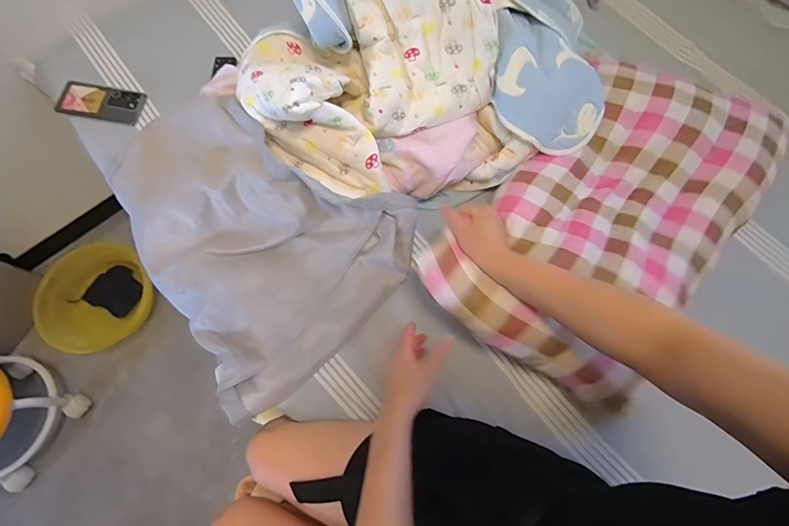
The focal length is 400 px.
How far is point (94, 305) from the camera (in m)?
1.074
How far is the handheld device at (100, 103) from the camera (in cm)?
80.3
